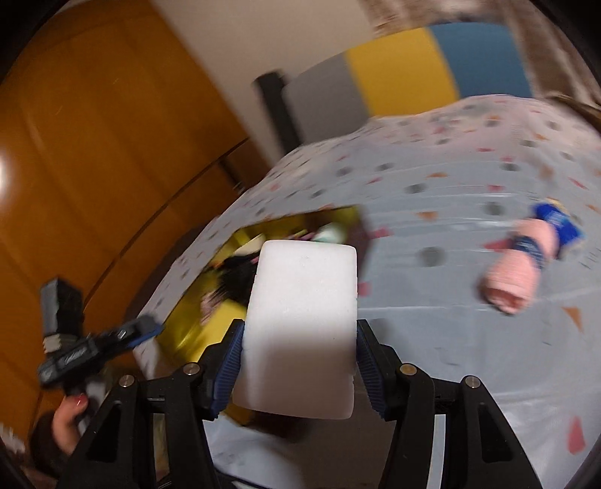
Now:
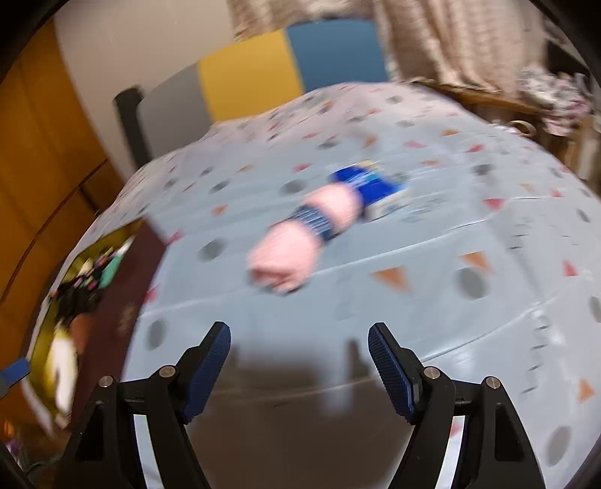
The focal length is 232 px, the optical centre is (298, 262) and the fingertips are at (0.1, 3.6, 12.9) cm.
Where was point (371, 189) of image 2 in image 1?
[565, 232]
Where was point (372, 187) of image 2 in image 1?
[566, 230]
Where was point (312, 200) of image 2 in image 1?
[530, 233]
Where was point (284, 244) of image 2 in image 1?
[519, 272]
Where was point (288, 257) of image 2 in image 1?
[522, 285]
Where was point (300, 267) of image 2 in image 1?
[529, 295]
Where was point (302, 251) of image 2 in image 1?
[529, 281]
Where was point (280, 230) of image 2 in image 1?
[514, 258]
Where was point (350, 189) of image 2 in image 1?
[552, 229]
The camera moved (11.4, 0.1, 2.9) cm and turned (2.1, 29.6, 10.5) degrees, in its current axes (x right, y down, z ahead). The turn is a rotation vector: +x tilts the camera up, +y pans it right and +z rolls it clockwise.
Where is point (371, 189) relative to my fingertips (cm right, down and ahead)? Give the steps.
In image 1: (565, 232)
Lens distortion: too large to triangulate
Depth ≈ 21.6 cm
Right of the camera ≈ 7.4 cm
Down from the camera ≈ -7.3 cm
Offset = (right, down, depth) − fingertips = (7.4, -7.3, 21.6) − (0.1, 3.6, 12.9) = (7.3, -10.9, 8.7) cm
If I closed now, would that point be between the fingertips? no
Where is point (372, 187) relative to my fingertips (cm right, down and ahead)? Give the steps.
In image 1: (566, 230)
Lens distortion: too large to triangulate
Depth ≈ 21.8 cm
Right of the camera ≈ 7.5 cm
Down from the camera ≈ -7.6 cm
Offset = (right, down, depth) − fingertips = (7.5, -7.6, 21.8) − (0.1, 3.6, 12.9) = (7.4, -11.2, 8.9) cm
If I closed now, would that point be between the fingertips? no
